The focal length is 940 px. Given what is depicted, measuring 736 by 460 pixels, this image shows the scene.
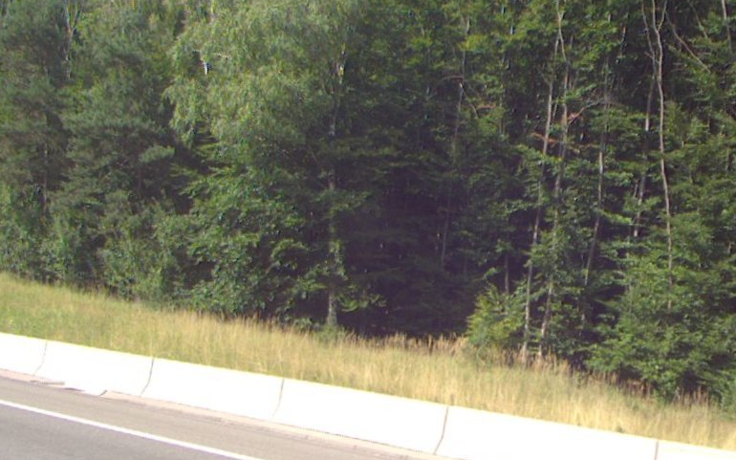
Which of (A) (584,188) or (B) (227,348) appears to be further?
(A) (584,188)

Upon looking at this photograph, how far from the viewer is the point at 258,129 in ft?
114

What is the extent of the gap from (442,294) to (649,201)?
948 centimetres

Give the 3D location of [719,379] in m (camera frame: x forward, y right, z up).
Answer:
(28.73, 11.19, -4.48)

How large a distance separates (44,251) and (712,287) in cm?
3013

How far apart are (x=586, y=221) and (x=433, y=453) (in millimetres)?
24635

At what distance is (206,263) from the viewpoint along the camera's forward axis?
148 feet

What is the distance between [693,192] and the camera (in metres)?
31.7

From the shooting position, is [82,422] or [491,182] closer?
[82,422]

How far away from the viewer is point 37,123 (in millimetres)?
45279

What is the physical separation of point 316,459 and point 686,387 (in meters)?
20.5

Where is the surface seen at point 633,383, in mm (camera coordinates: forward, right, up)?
(31372, 9132, -5012)

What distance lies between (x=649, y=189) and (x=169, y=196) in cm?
2138

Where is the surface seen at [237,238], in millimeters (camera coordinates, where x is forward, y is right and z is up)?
(37044, -4843, -370)

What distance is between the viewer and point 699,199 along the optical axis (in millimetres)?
30115

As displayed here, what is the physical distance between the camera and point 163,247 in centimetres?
4174

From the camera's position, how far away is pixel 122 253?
43799 mm

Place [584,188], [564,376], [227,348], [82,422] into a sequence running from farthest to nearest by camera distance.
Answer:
1. [584,188]
2. [564,376]
3. [227,348]
4. [82,422]

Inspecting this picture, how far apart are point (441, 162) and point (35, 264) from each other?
2038cm

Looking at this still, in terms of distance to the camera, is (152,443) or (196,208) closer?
(152,443)

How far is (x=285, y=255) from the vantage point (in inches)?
1510

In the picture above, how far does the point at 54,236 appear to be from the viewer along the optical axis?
150 feet

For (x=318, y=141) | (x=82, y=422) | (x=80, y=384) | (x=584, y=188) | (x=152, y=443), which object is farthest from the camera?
(x=584, y=188)
